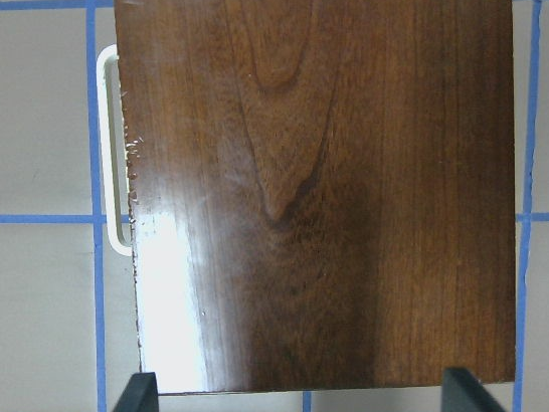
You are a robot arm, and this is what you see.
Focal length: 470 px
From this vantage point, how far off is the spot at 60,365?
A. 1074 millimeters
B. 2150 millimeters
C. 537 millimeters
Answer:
C
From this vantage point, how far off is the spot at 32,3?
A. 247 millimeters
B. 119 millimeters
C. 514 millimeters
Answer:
C
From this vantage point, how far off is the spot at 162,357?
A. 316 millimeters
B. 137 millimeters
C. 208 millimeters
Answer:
A
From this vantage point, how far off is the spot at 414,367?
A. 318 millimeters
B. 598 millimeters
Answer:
A
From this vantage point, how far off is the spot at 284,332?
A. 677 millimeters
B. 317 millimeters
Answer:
B
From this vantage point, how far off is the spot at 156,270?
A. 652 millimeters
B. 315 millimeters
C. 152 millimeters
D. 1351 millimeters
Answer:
B
